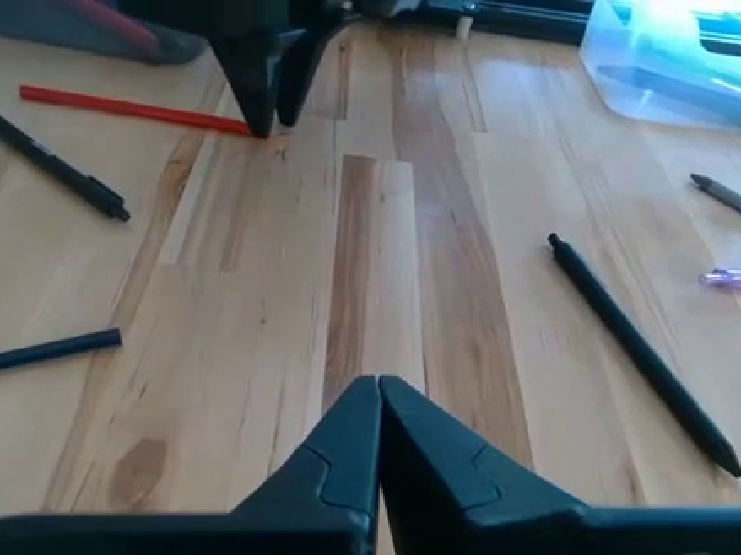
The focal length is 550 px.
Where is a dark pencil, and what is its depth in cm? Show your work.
Pixel: (682, 405)
Edge pixels: (549, 241), (738, 476)
Apparent size = √((738 − 549)² + (476 − 241)²) = 302 px
Real size ≈ 14.3 cm
Distance from the camera = focal length × real size ÷ apparent size = 550 × 14.3 ÷ 302 = 26.0 cm
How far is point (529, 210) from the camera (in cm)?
33.1
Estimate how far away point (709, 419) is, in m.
0.237
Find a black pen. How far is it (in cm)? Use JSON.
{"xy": [90, 188], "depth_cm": 28.9}
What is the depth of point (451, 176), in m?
0.345
